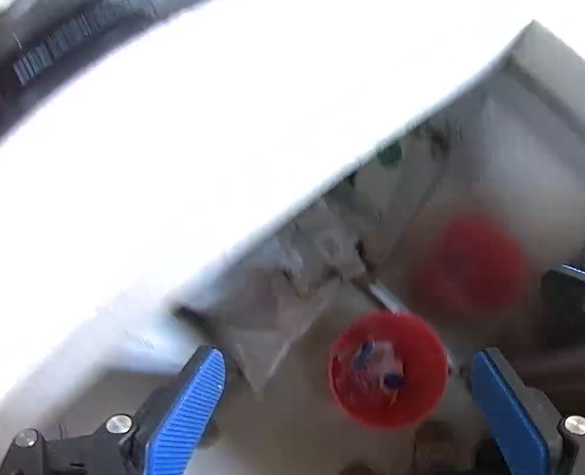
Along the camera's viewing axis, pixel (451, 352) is 70.8 cm out.
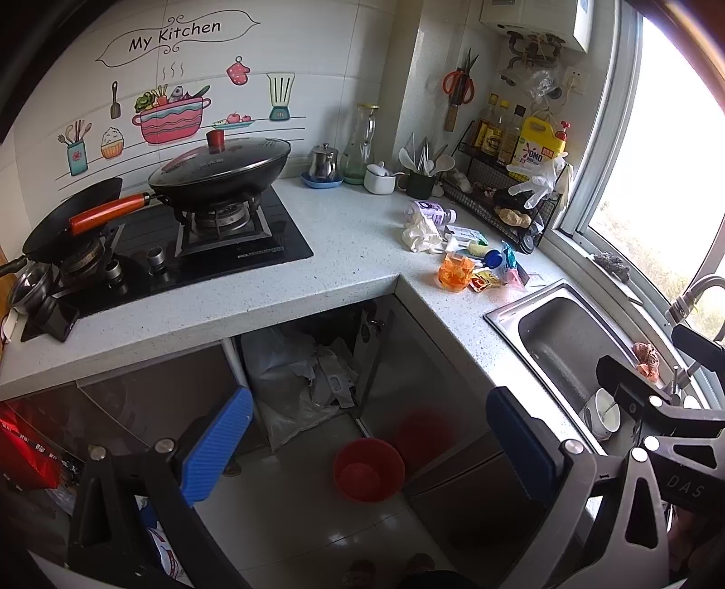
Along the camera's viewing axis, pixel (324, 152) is 67.3 cm out.
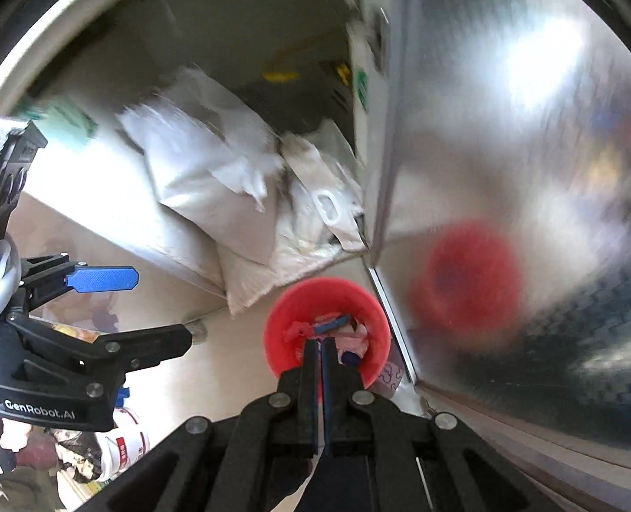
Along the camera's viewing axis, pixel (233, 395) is 59.5 cm out.
